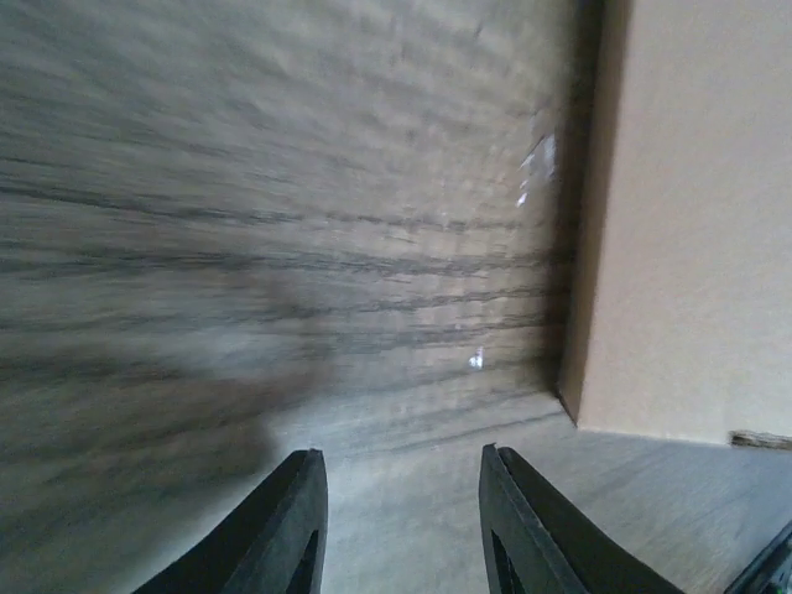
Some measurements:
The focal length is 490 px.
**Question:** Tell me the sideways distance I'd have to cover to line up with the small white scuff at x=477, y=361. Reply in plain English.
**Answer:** To be in line with the small white scuff at x=477, y=361, the fingertips should slide 2.1 cm right.

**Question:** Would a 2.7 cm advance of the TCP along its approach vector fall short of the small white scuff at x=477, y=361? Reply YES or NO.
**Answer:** YES

